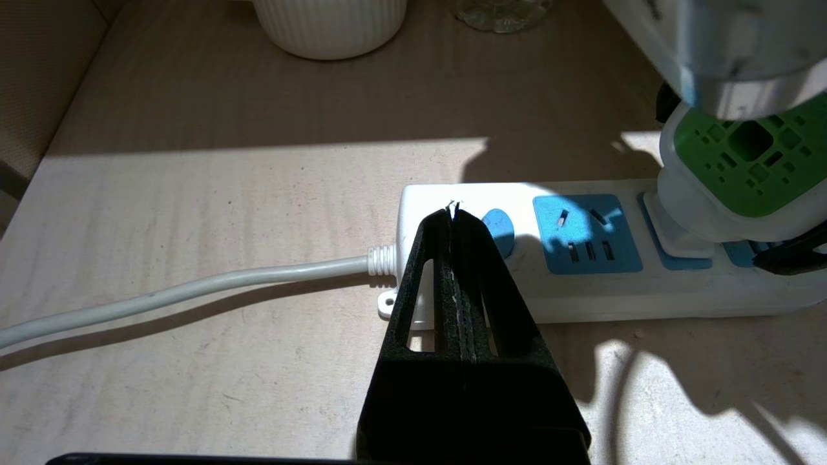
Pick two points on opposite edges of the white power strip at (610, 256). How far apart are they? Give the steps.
Actual span ~ 5.4 cm
Endpoints: (609, 181), (612, 319)
Span in the image = sqrt((612 - 609)**2 + (319 - 181)**2) = 138 px
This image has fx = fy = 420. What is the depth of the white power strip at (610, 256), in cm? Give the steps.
Depth = focal length * actual span / span in the image = 420 * 5.4 / 138 = 16.4 cm
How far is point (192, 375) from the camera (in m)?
0.168
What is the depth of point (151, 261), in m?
0.191
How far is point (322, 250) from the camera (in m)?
0.195
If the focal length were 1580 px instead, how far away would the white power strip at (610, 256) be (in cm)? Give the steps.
Depth = focal length * actual span / span in the image = 1580 * 5.4 / 138 = 61.8 cm
